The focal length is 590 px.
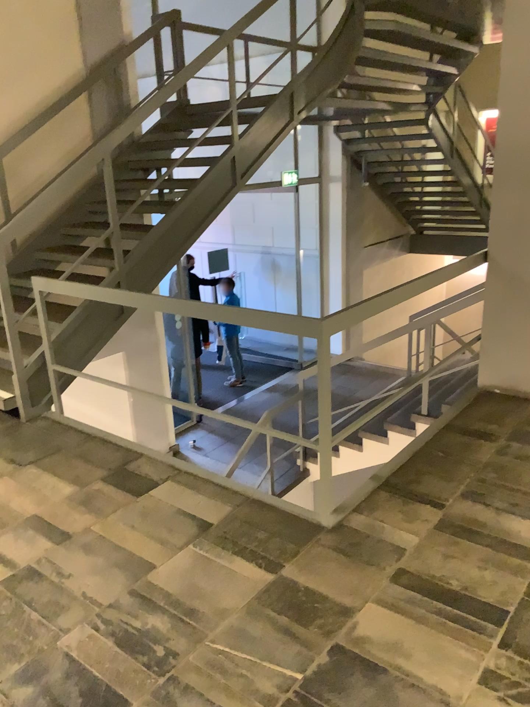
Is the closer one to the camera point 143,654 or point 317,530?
point 143,654

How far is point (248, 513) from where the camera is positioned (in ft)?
8.59

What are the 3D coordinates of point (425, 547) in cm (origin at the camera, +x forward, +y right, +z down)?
(233, 64, 80)

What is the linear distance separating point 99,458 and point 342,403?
1352 mm

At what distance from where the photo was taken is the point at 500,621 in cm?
194

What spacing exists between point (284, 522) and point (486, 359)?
1933 millimetres

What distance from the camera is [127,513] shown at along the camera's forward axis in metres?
2.65

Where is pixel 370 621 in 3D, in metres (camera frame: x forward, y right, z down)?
(1.97, 0.36, 0.93)

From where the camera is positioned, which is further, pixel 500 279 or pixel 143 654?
pixel 500 279

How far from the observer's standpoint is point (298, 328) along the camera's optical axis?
7.89 feet

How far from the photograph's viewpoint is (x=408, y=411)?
10.3ft

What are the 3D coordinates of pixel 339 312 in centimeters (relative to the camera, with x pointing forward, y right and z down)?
(248, 32, -14)

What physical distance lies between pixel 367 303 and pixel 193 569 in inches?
52.6

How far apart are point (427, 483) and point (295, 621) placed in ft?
3.53

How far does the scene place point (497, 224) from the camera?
3592 millimetres

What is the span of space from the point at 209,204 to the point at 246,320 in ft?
7.85

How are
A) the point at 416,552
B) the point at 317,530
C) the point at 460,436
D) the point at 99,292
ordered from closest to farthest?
the point at 416,552 → the point at 317,530 → the point at 99,292 → the point at 460,436

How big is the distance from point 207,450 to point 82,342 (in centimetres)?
132

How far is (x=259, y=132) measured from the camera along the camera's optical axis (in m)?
4.71

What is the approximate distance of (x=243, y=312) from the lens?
2.61 meters

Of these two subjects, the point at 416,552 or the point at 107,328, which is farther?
the point at 107,328

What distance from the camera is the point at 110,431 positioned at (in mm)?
3477

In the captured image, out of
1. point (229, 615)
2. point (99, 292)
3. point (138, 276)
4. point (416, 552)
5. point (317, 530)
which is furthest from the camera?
point (138, 276)
